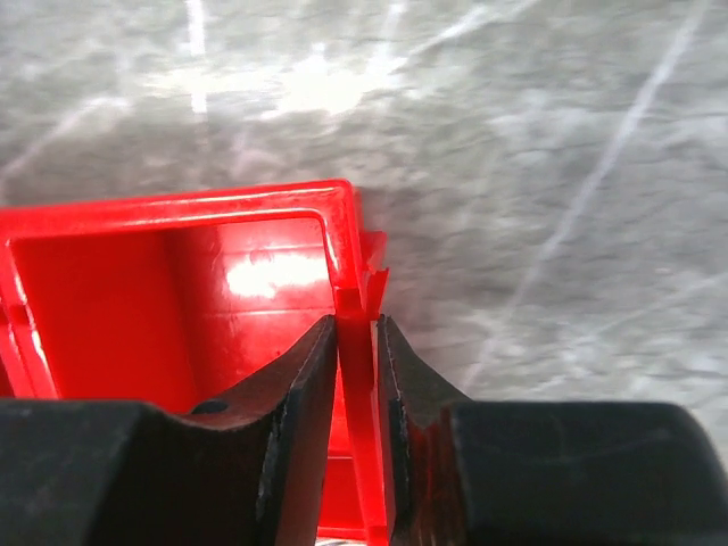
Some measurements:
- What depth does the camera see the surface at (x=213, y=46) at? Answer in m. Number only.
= 0.190
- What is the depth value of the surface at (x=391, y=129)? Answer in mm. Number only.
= 192
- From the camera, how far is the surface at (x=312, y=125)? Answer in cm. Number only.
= 19.5
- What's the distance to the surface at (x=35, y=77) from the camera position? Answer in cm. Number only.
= 20.3
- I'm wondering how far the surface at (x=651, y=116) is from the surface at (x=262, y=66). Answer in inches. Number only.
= 6.4
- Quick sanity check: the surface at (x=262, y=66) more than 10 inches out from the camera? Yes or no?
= No.
